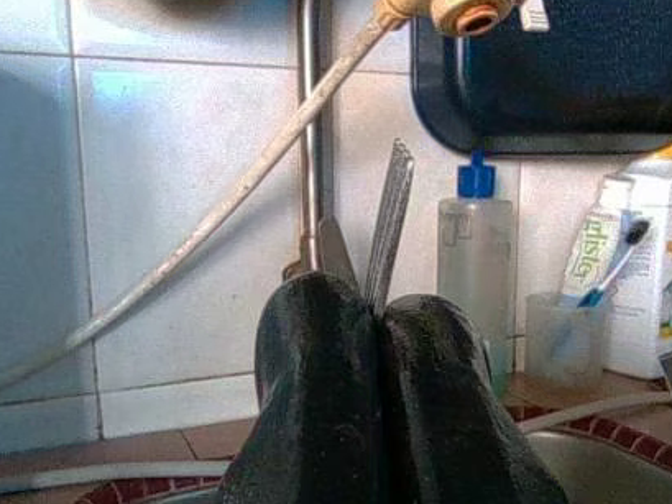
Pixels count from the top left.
| camera depth of the point at x=22, y=137 (cm) | 44 |
| depth to the point at x=25, y=105 (cm) | 44 |
| the point at x=27, y=178 camera depth (cm) | 44 |
| the point at x=441, y=199 camera distance (cm) | 56 |
| the point at x=27, y=178 distance from the point at x=137, y=184 (cm) | 7 |
| the point at x=137, y=184 camera distance (cm) | 47 |
| the point at x=61, y=417 camera depth (cm) | 45 |
